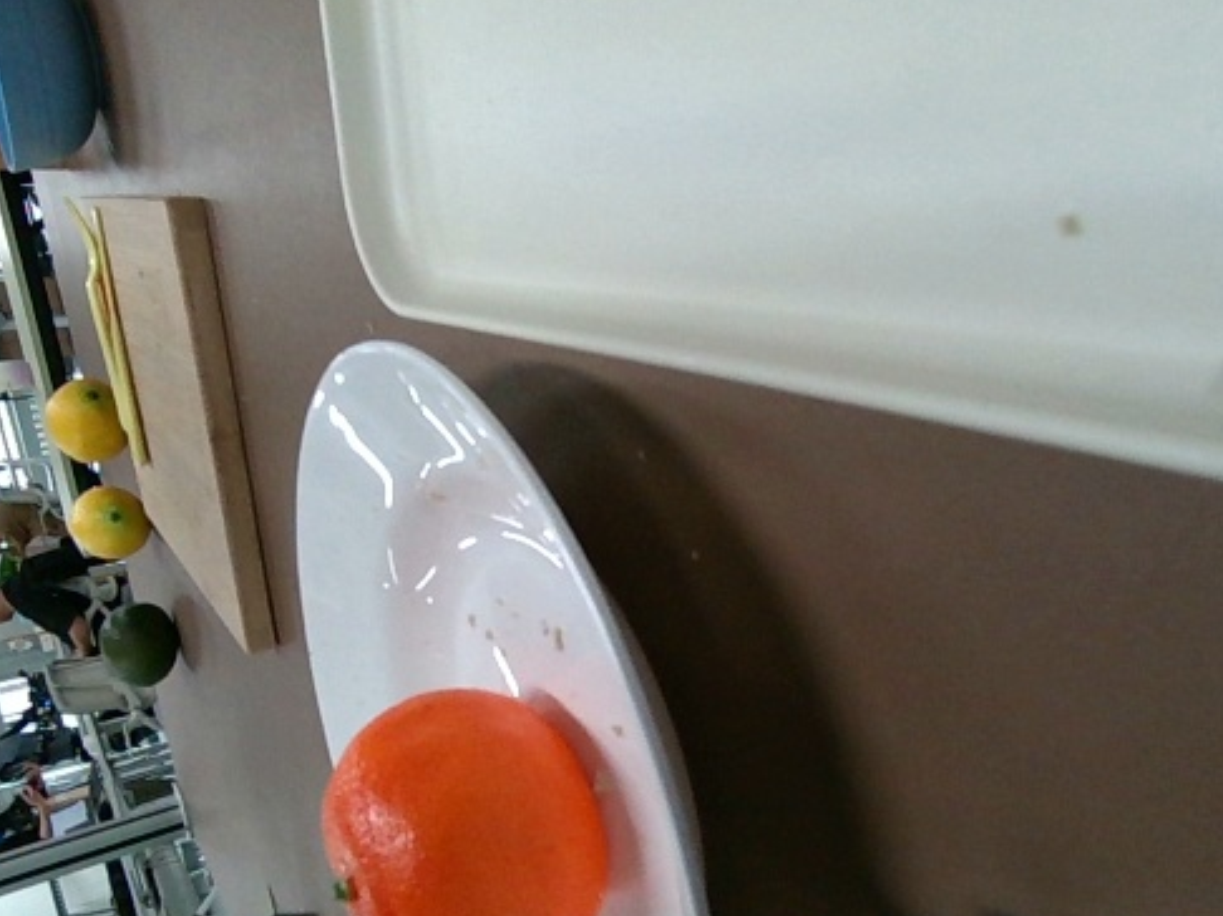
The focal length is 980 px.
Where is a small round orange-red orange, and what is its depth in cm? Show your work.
Location: (469, 846)
Edge pixels: (343, 900), (591, 783)
Apparent size = sqrt((591 - 343)^2 + (900 - 783)^2) = 274 px
Real size: about 6.3 cm
Depth = focal length * real size / apparent size = 980 * 6.3 / 274 = 22.5 cm
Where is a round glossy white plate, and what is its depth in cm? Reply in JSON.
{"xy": [429, 549], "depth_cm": 27.7}
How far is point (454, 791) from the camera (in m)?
0.218
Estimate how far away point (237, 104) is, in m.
0.386
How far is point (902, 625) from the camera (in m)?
0.153
